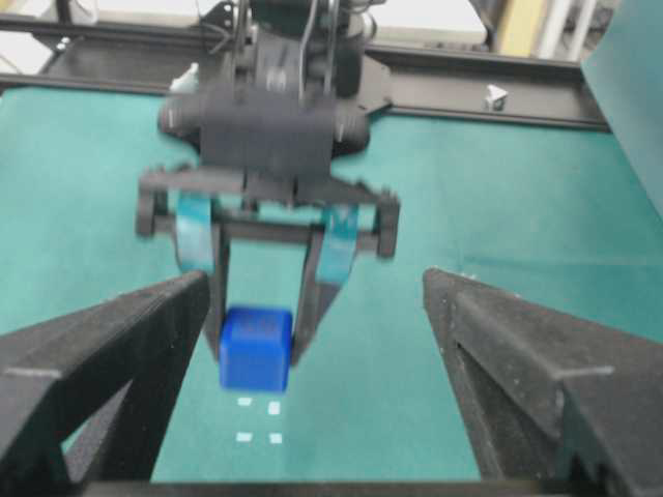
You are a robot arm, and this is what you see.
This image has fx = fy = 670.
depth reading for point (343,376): 471 mm
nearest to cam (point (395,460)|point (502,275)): Point (395,460)
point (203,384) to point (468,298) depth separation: 332 mm
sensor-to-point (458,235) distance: 598 mm
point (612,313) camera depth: 538 mm
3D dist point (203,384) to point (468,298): 358 mm
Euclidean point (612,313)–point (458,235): 142 mm
